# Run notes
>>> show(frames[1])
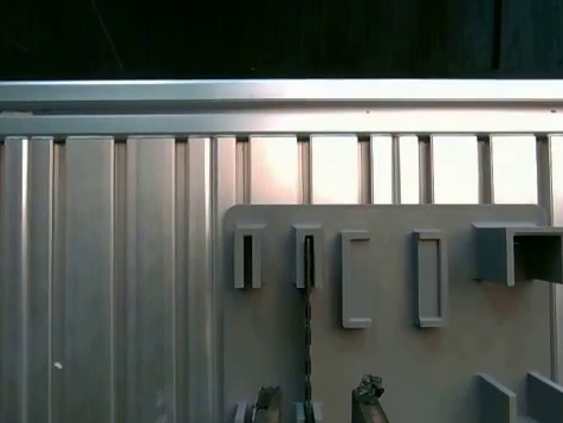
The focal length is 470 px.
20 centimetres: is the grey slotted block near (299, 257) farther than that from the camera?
yes

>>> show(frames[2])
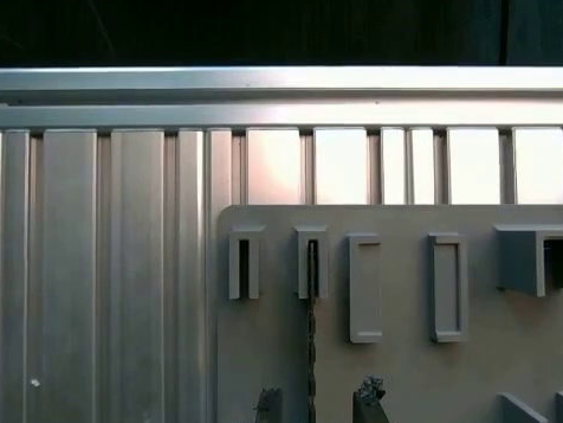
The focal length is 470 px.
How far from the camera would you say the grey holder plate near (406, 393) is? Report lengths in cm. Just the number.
26.5

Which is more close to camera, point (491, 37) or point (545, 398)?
point (545, 398)

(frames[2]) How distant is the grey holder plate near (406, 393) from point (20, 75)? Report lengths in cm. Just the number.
29.0

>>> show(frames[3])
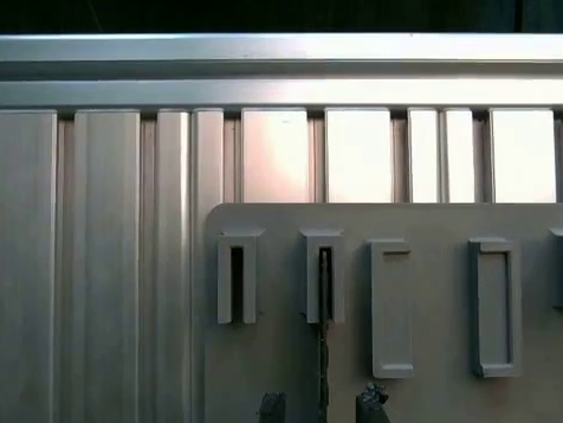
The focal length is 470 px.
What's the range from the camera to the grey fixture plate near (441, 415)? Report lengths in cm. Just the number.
21.1

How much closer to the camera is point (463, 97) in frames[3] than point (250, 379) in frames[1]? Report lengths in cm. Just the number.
7.2

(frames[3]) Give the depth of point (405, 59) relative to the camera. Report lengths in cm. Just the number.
22.2

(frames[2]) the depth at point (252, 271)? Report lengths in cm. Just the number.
24.4

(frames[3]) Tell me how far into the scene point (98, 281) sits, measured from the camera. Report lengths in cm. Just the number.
21.8

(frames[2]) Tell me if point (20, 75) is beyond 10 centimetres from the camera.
yes

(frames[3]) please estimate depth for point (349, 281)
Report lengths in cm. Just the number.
21.2

